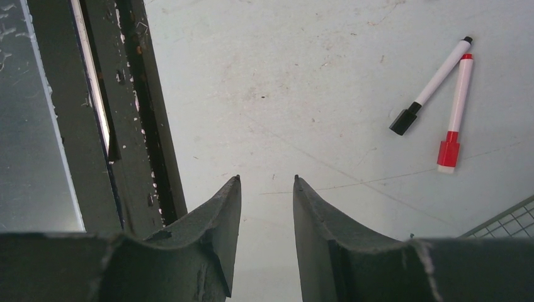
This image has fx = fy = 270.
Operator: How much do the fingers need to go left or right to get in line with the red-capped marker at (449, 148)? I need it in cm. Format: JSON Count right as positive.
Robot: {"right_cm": 17.3}
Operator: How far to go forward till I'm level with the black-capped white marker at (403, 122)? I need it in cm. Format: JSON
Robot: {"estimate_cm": 10.4}
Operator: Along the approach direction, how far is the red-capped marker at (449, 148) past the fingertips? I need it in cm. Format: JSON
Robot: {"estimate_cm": 8.1}
